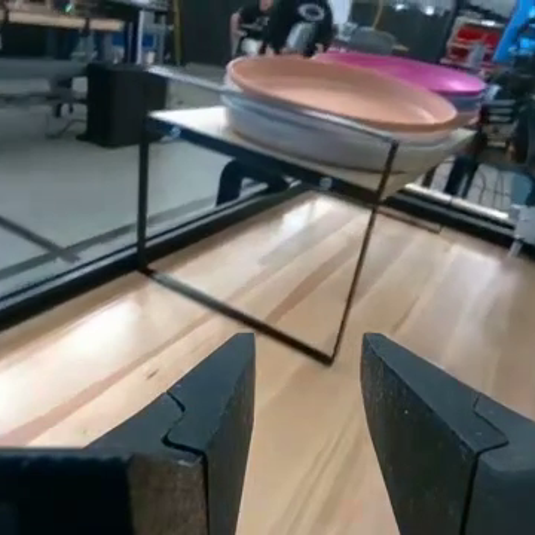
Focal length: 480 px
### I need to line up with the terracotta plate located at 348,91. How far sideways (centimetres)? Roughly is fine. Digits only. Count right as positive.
6

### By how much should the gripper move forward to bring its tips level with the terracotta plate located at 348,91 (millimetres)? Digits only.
384

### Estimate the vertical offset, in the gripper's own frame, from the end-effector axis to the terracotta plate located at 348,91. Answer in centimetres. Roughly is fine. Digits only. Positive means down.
-6

